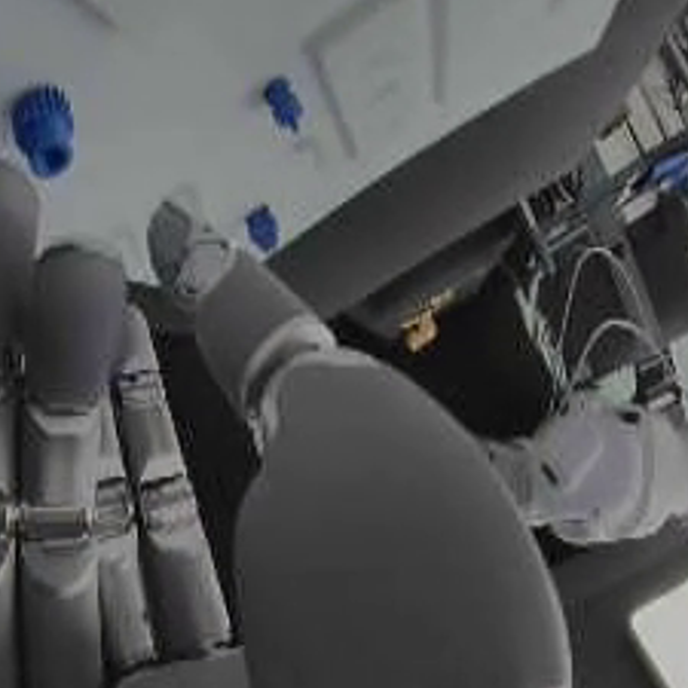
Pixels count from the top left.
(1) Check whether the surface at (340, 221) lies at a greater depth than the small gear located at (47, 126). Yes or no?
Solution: yes
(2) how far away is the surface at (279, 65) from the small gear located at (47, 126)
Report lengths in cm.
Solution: 11 cm or so.
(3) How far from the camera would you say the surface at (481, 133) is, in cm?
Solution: The depth is 37 cm.
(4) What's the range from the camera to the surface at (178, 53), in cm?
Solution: 14 cm.
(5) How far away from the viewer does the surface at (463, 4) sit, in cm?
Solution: Approximately 20 cm.
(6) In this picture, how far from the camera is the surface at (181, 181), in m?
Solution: Roughly 0.21 m.
